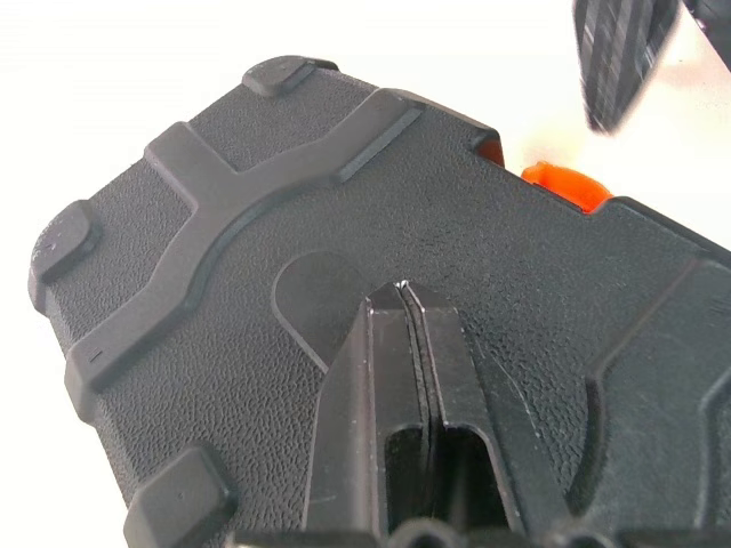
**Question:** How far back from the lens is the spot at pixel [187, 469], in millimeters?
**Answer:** 103

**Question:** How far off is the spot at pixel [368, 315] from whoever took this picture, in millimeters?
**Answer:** 78

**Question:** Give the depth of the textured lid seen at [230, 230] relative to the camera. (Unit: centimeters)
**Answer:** 14.3

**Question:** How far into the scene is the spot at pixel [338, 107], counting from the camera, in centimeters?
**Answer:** 15.2

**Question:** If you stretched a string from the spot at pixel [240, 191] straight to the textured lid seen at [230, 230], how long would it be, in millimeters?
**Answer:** 13

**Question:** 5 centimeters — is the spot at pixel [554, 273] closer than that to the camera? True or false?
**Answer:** False

